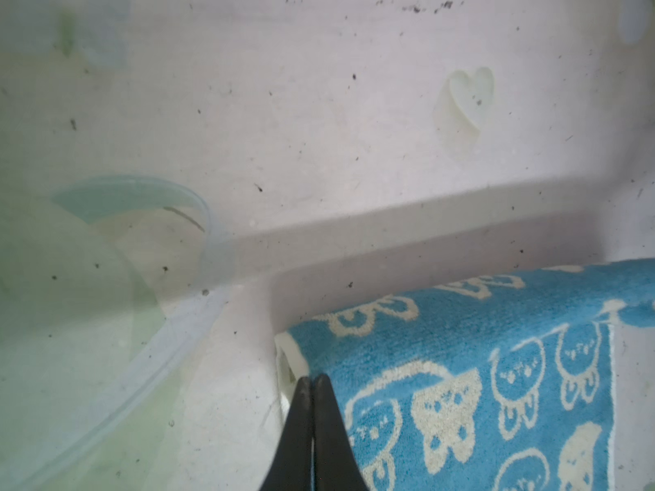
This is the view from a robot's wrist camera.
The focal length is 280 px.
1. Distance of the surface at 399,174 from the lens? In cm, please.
15.3 cm
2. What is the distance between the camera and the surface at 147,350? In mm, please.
118 mm
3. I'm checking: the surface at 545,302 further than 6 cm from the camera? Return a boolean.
true
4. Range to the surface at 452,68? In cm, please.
15.7 cm
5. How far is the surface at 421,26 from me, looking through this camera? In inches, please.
5.8 in
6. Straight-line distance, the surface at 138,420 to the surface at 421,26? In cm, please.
22.8 cm
